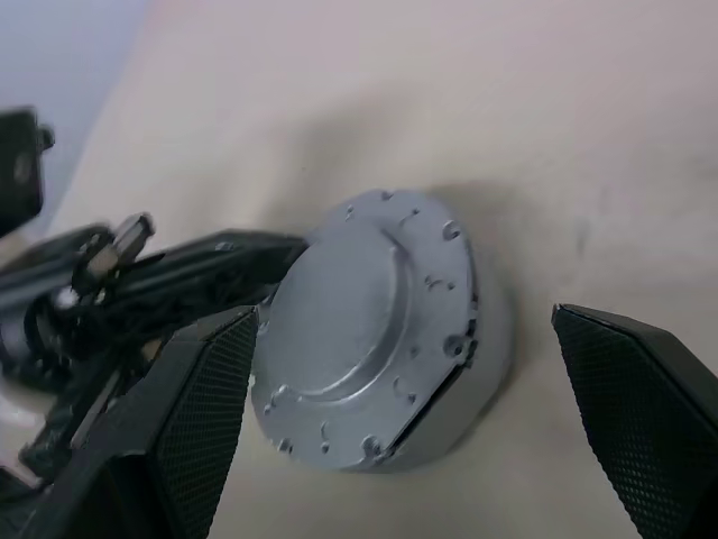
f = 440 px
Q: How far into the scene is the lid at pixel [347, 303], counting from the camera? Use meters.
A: Maybe 0.132 m.
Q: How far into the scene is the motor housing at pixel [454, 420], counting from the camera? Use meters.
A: Maybe 0.122 m.
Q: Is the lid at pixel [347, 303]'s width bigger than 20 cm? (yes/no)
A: No.
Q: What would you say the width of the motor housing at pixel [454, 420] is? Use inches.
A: Close to 3.0 in.
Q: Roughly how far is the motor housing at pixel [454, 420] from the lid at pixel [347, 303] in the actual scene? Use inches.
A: approx 1.8 in
